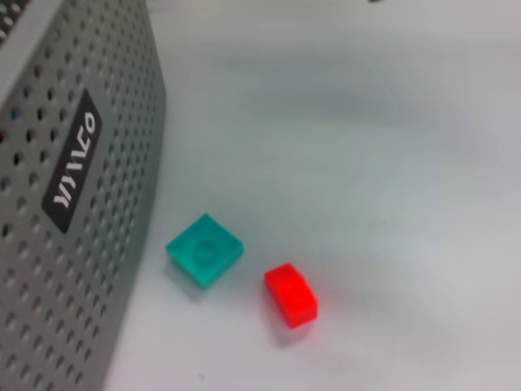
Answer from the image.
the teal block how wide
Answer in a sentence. To fit around the teal block, the fingers should spread 3.4 centimeters.
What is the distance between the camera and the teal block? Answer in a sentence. The distance between the camera and the teal block comes out to 27.6 centimeters.
